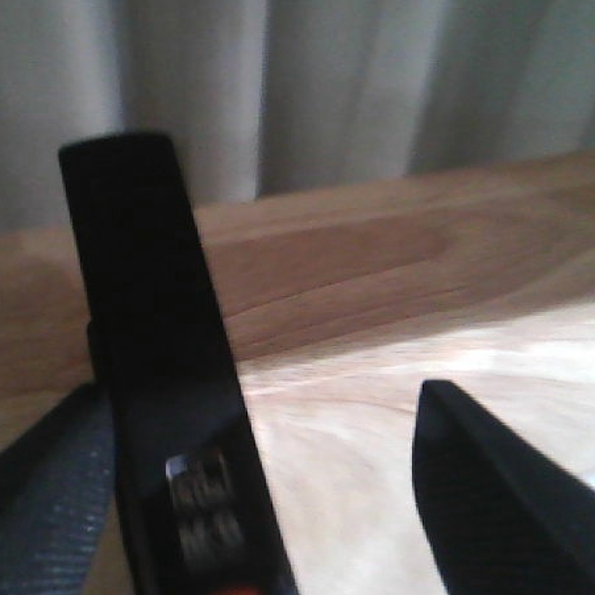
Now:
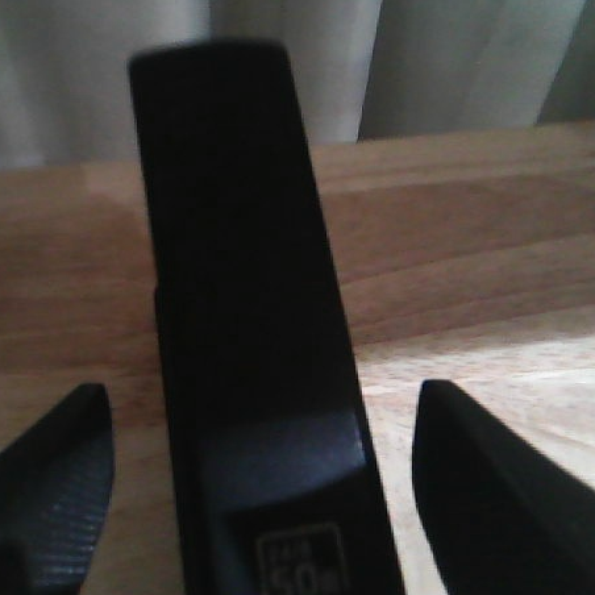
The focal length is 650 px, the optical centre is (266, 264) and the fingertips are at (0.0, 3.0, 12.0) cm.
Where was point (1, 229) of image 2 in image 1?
out of view
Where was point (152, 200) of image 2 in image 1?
[83, 257]
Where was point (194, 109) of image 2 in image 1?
[111, 186]
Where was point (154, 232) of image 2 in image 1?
[86, 281]
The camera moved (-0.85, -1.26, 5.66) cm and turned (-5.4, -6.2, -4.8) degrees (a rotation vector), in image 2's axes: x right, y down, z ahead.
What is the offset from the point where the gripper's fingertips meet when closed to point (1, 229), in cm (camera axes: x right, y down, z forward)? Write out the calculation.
Match in image 1: out of view, so can't triangulate
Depth ~ 22.1 cm
Right of the camera = (x - centre x) * depth / focal length = (1 - 266) * 22.1 / 650 = -9.0 cm
Down from the camera = (y - centre y) * depth / focal length = (229 - 264) * 22.1 / 650 = -1.2 cm
Offset = (right, down, depth) - fingertips = (-9.0, -1.2, 22.1) - (0.0, 3.0, 12.0) = (-9.0, -4.2, 10.1) cm
If I closed now, would that point be between the fingertips? no
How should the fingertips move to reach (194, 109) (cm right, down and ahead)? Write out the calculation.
Match in image 1: (111, 186)
Lens distortion: small
Corrected for the turn = (111, 186) rotated by (5.4, 6.2, 4.8) degrees = (191, 115)
Shift in y = 115 - 109 = 6 px, too small to triangulate
Depth ~ 13.6 cm
Right of the camera = (x - centre x) * depth / focal length = (194 - 266) * 13.6 / 650 = -1.5 cm
Down from the camera = (y - centre y) * depth / focal length = (109 - 264) * 13.6 / 650 = -3.2 cm
Offset = (right, down, depth) - fingertips = (-1.5, -3.2, 13.6) - (0.0, 3.0, 12.0) = (-1.5, -6.2, 1.6) cm
If I closed now, would that point be between the fingertips? no
